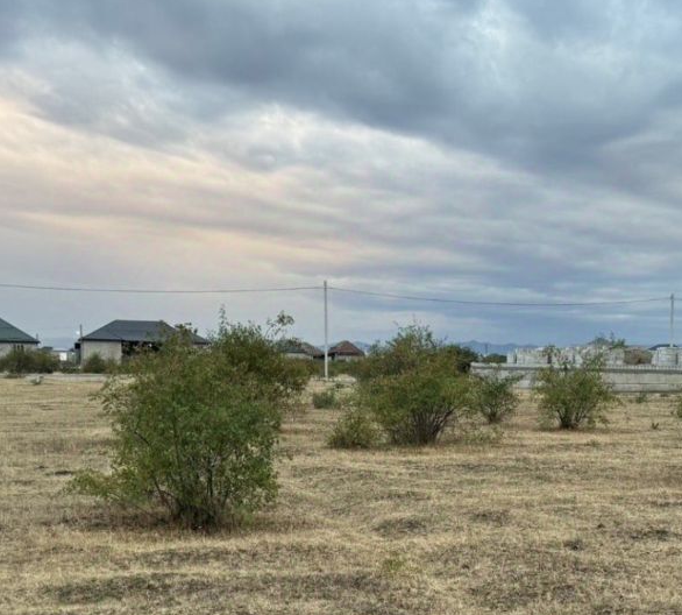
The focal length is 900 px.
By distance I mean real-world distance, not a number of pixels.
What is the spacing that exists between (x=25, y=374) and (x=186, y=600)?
60850 millimetres

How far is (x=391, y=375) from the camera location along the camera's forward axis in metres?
18.9

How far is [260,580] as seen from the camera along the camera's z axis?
6391 millimetres

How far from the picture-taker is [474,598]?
5.92m

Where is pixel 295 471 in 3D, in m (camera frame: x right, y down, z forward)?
(-0.64, 2.27, 12.53)

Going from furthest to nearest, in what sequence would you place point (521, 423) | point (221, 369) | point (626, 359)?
point (626, 359) > point (521, 423) > point (221, 369)

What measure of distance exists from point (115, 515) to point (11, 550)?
166cm

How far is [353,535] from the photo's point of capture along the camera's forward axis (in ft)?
26.4

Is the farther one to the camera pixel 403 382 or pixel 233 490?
pixel 403 382

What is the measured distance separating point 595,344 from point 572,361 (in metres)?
3.85

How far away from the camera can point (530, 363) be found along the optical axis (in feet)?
146

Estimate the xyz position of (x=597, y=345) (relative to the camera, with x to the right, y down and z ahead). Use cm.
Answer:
(693, 103, 2436)

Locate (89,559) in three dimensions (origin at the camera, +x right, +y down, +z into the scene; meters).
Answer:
(-1.95, 1.96, 7.01)

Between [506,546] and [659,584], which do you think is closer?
[659,584]

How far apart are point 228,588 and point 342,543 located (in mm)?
1680

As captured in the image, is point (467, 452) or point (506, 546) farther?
point (467, 452)

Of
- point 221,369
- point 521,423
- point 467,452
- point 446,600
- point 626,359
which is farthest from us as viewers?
point 626,359

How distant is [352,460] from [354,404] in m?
3.25

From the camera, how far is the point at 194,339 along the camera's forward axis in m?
16.9

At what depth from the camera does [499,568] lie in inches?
262

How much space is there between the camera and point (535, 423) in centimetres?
2148

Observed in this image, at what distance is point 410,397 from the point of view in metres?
15.7

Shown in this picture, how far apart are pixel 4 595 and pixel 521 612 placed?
3.38 metres
